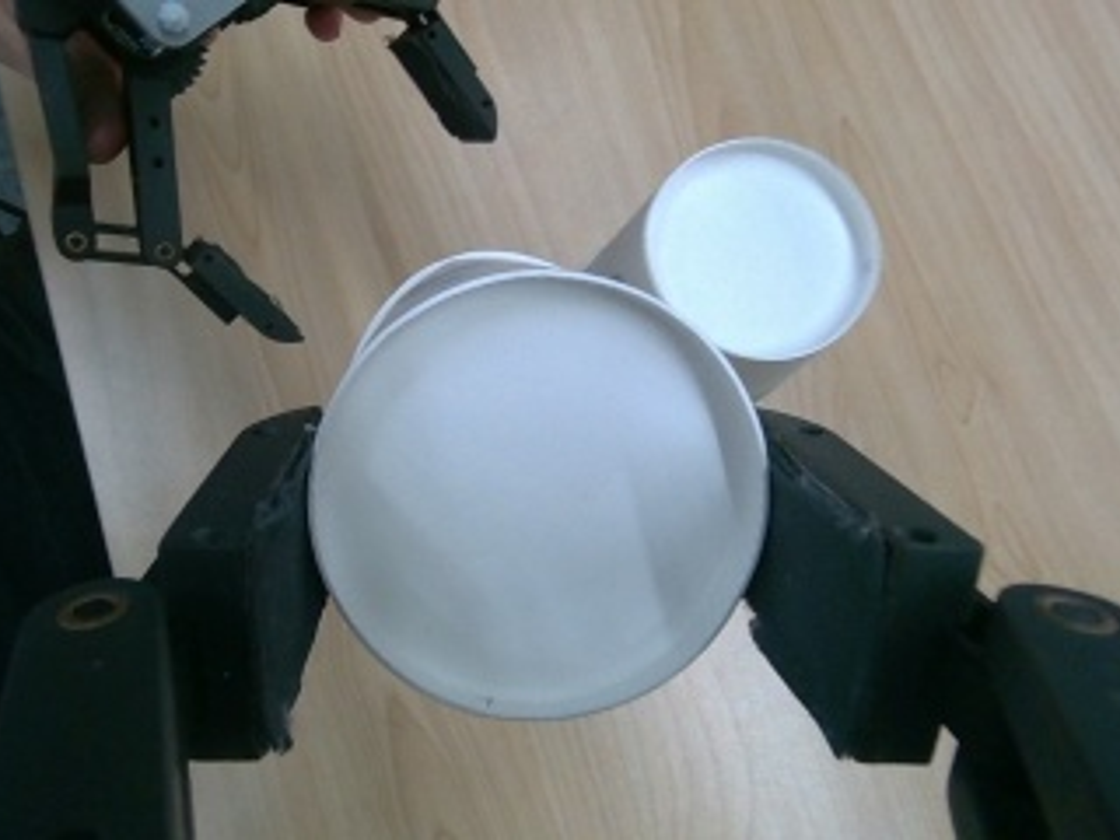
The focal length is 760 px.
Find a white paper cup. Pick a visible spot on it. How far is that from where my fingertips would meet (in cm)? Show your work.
Where the fingertips would meet: at (520, 477), depth ≈ 11.2 cm
White paper cup: at (747, 243), depth ≈ 16.7 cm
Ahead = object depth − fingertip depth = 16.7 − 11.2 = 5.5 cm
Right of the fingertips ≈ 5.5 cm
Down from the fingertips ≈ -4.8 cm
Straight-line distance = √(ahead² + right² + down²) = √(5.5² + 5.5² + (-4.8)²) = 9.1 cm
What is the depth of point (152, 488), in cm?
33.5
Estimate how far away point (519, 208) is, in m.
0.357
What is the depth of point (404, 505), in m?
0.089
